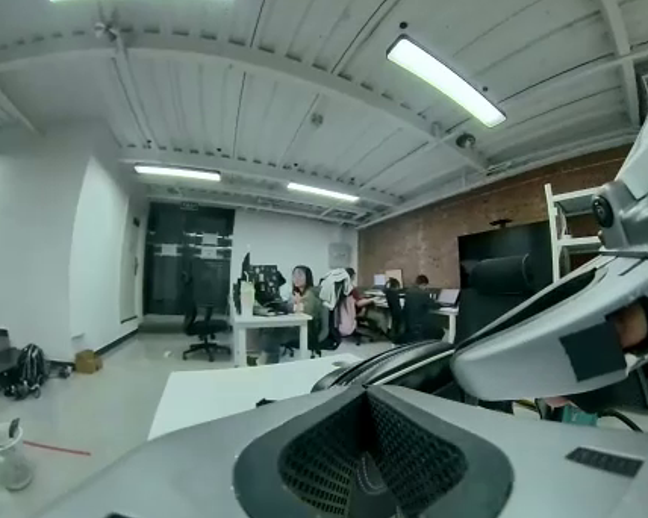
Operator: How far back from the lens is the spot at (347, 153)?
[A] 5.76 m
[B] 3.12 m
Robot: [B] 3.12 m
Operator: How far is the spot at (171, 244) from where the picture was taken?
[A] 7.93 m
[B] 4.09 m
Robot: [B] 4.09 m
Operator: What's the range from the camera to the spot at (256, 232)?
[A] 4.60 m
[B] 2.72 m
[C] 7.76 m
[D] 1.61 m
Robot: [A] 4.60 m
